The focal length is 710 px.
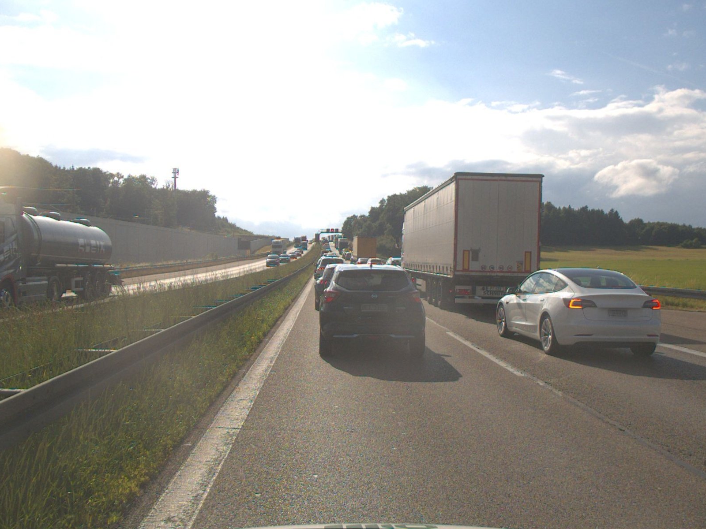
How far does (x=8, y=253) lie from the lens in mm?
22313

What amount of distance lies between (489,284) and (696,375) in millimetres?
14795

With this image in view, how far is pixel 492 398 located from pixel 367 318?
330cm

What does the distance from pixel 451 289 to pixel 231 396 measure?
13511 mm

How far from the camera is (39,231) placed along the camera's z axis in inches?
968

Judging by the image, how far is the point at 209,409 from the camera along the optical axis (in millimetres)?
7461

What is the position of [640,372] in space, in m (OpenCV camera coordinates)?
(4.09, 1.46, 10.20)

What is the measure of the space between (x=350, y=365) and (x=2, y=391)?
6.23m

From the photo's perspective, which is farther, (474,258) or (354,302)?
(474,258)

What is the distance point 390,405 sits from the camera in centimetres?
774

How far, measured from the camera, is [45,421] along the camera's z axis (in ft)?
14.7

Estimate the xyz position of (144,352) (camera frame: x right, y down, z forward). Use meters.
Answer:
(-2.09, 0.84, 7.12)

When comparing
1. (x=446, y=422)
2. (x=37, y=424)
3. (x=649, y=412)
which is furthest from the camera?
(x=649, y=412)

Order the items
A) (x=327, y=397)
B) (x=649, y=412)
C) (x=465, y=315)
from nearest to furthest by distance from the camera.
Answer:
1. (x=649, y=412)
2. (x=327, y=397)
3. (x=465, y=315)

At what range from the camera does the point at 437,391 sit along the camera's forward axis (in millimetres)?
8576

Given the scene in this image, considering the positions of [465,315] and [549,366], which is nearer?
[549,366]

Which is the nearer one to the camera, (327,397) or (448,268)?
(327,397)

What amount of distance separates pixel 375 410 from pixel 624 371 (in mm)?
4545

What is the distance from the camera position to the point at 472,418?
22.8 feet

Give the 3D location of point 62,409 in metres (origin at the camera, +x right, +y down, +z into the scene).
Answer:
(-1.98, 0.94, 4.84)

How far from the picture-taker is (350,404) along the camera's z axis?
781 centimetres

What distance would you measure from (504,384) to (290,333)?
6.79 m

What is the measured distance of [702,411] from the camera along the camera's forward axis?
7.60 meters
